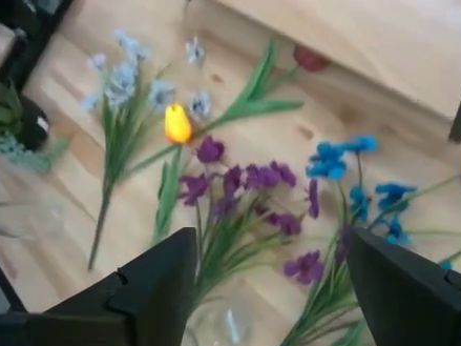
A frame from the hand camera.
Query: Tell me the sideways distance I'd have to cover to line up with the yellow tulip seen at (x=176, y=125). I need it in centimetres.
Result: I'd say 9.5 cm to the left.
Query: find the forward offset of the yellow tulip seen at (x=176, y=125) from the fingertips along the approach axis
I need it in centimetres.
Result: Roughly 31.1 cm ahead of the tips.
